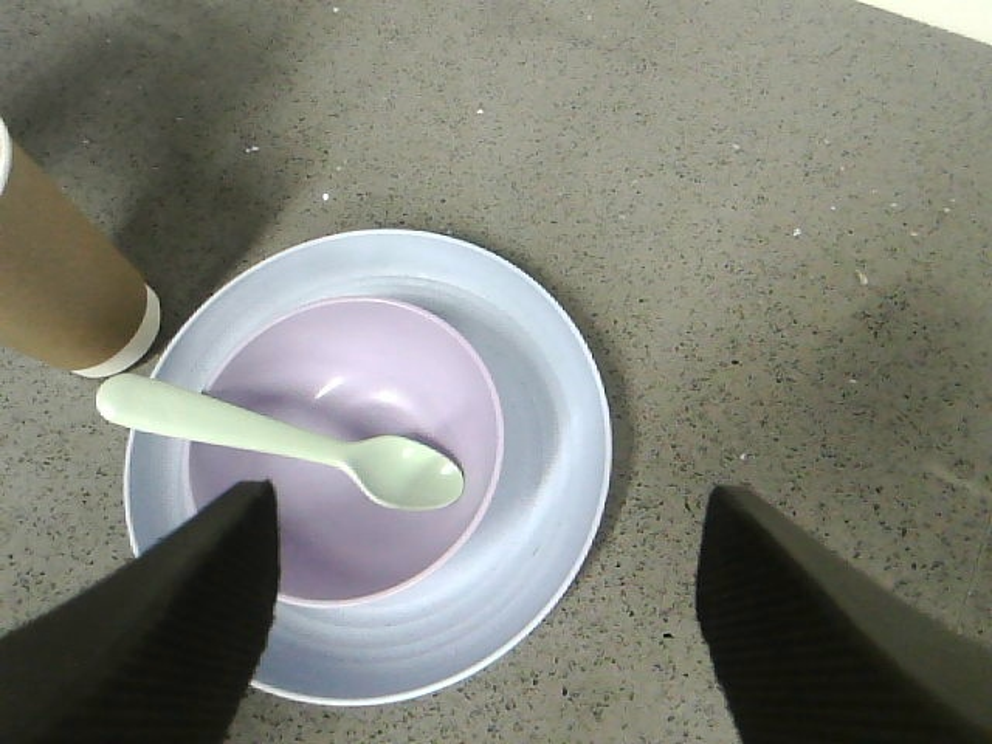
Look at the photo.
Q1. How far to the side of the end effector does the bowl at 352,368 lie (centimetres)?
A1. 6.8 cm to the left or so.

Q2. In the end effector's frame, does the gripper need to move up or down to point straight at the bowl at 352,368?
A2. It's down.

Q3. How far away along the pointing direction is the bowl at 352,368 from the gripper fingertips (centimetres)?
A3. Something like 24.6 cm.

